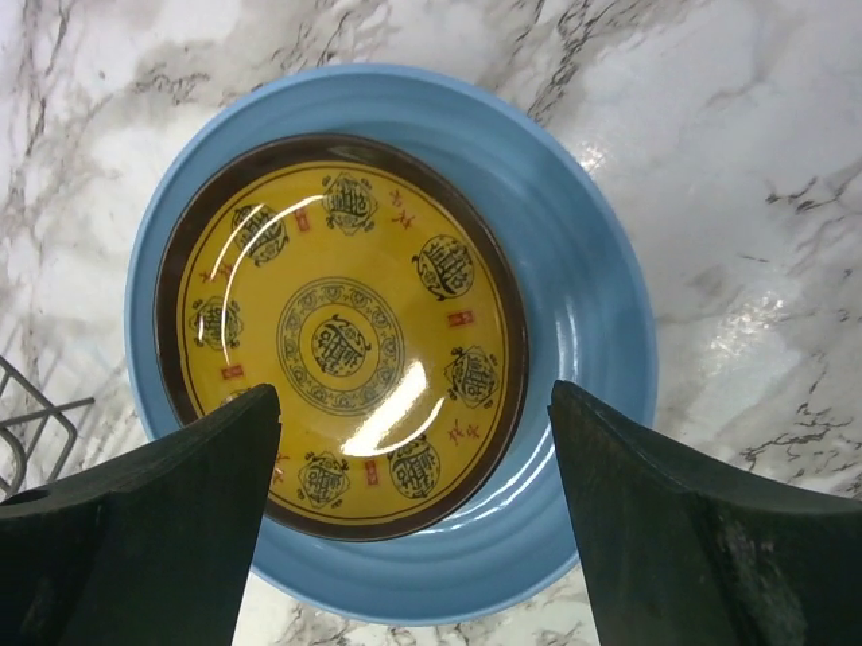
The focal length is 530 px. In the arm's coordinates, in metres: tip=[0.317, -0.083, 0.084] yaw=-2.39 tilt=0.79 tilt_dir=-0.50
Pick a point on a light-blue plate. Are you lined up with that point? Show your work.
Light-blue plate: at (507, 544)
Spot straight below the gripper: (453, 364)
Error right in the picture ≈ 0.021 m
Error up in the picture ≈ -0.064 m
Picture right, in the arm's axes = (cos(yaw), sin(yaw)) = (cos(-2.39), sin(-2.39)) = (-0.731, -0.683)
Picture up, in the arm's axes = (-sin(yaw), cos(yaw)) = (0.683, -0.731)
Move = error right × picture right + error up × picture up = 0.021 × (-0.731, -0.683) + (-0.064) × (0.683, -0.731) = (-0.059, 0.032) m
New position = tip + move = (0.317, -0.083) + (-0.059, 0.032) = (0.258, -0.051) m
Distance to move = √((-0.059)² + 0.032²) = 0.067 m
Lined up (within 0.02 m)? 0.067 ≥ 0.02, so no
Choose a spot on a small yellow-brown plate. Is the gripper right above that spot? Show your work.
Small yellow-brown plate: at (330, 272)
Spot straight below the gripper: (453, 364)
Error right in the picture ≈ -0.049 m
Error up in the picture ≈ 0.033 m
Picture right, in the arm's axes = (cos(yaw), sin(yaw)) = (cos(-2.39), sin(-2.39)) = (-0.731, -0.683)
Picture up, in the arm's axes = (-sin(yaw), cos(yaw)) = (0.683, -0.731)
Move = error right × picture right + error up × picture up = -0.049 × (-0.731, -0.683) + 0.033 × (0.683, -0.731) = (0.058, 0.009) m
New position = tip + move = (0.317, -0.083) + (0.058, 0.009) = (0.375, -0.074) m
Distance to move = √(0.058² + 0.009²) = 0.059 m
Lined up (within 0.02 m)? 0.059 ≥ 0.02, so no
